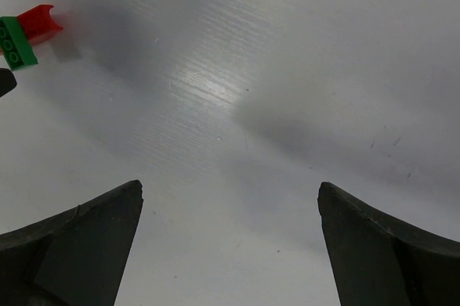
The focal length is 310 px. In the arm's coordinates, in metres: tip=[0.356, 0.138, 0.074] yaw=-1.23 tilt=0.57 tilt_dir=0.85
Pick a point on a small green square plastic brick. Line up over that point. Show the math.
Small green square plastic brick: pixel (6, 28)
Where the gripper would land: (260, 145)
Offset right in the image ≈ -0.164 m
Offset up in the image ≈ 0.073 m
Image right, in the arm's axes = (cos(yaw), sin(yaw)) = (cos(-1.23), sin(-1.23)) = (0.334, -0.942)
Image up, in the arm's axes = (-sin(yaw), cos(yaw)) = (0.942, 0.334)
Move = offset right × image right + offset up × image up = -0.164 × (0.334, -0.942) + 0.073 × (0.942, 0.334) = (0.014, 0.179) m
Target = tip + move = (0.356, 0.138) + (0.014, 0.179) = (0.370, 0.317) m
Length of the move = √(0.014² + 0.179²) = 0.180 m
Lined up before the move (within 0.02 m)? 0.180 ≥ 0.02, so no
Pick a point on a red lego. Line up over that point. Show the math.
Red lego: pixel (39, 27)
Where the gripper would land: (260, 145)
Offset right in the image ≈ -0.146 m
Offset up in the image ≈ 0.074 m
Image right, in the arm's axes = (cos(yaw), sin(yaw)) = (cos(-1.23), sin(-1.23)) = (0.334, -0.942)
Image up, in the arm's axes = (-sin(yaw), cos(yaw)) = (0.942, 0.334)
Move = offset right × image right + offset up × image up = -0.146 × (0.334, -0.942) + 0.074 × (0.942, 0.334) = (0.021, 0.162) m
Target = tip + move = (0.356, 0.138) + (0.021, 0.162) = (0.377, 0.300) m
Length of the move = √(0.021² + 0.162²) = 0.163 m
Lined up before the move (within 0.02 m)? 0.163 ≥ 0.02, so no
